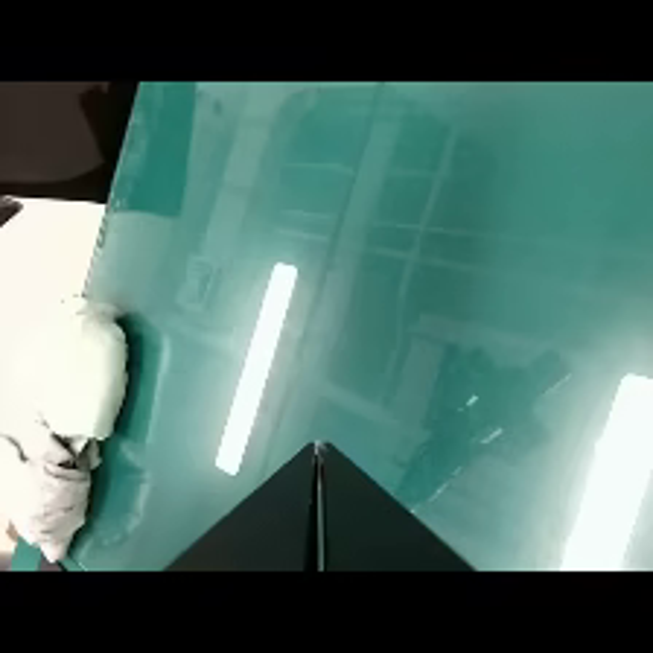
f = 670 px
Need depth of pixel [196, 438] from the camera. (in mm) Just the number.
688
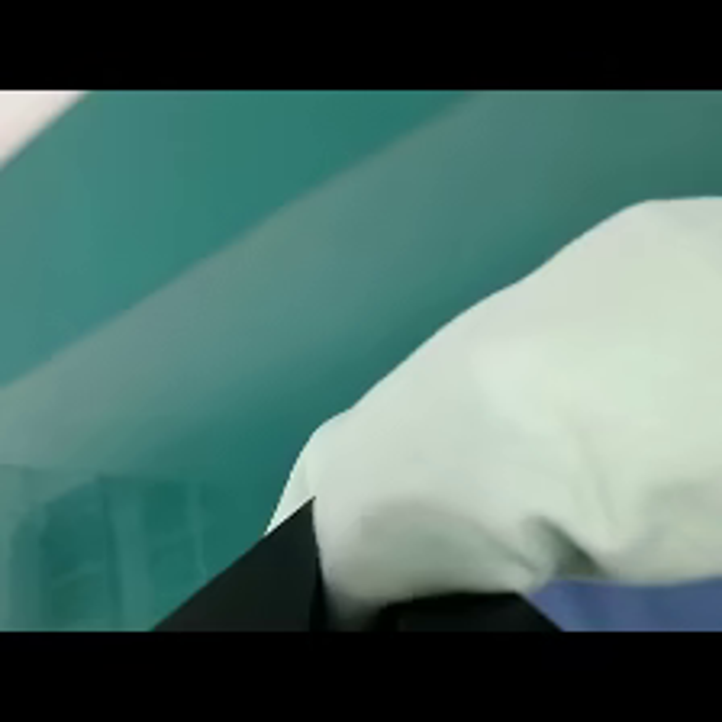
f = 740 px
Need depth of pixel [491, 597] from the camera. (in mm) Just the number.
111
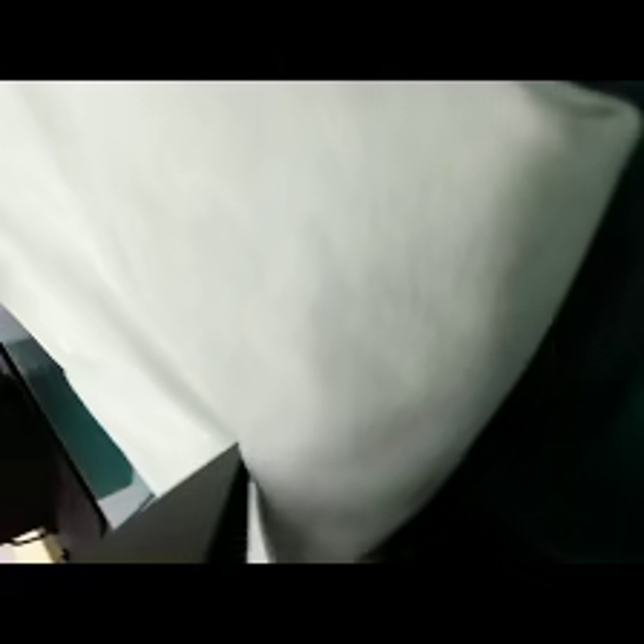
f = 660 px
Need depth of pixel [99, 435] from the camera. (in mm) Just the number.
411
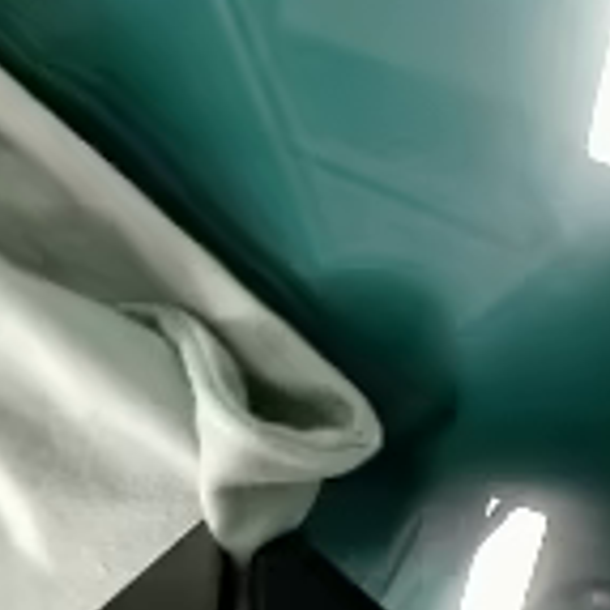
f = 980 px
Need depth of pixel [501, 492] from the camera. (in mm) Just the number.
162
